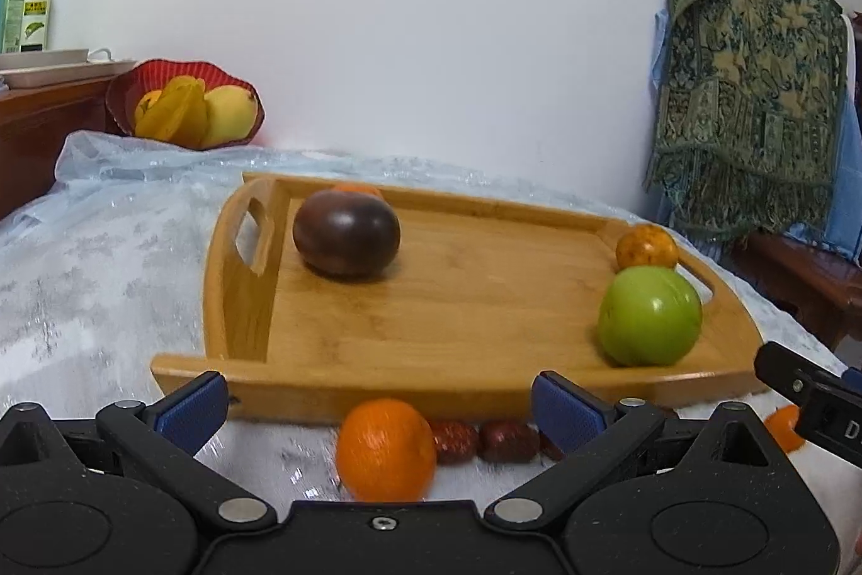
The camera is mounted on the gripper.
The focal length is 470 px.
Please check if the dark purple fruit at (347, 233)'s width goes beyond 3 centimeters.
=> yes
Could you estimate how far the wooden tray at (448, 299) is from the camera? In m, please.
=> 0.273 meters
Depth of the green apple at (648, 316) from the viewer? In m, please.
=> 0.205 meters
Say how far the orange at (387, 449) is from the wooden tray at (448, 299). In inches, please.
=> 5.5 inches
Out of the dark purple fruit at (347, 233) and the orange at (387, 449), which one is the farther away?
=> the dark purple fruit
